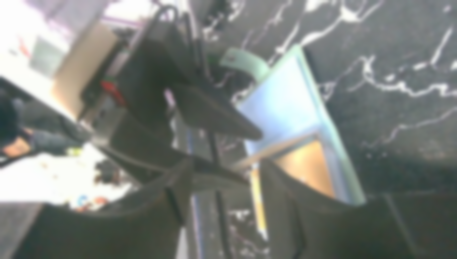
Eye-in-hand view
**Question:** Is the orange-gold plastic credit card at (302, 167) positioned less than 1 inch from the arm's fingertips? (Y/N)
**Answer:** N

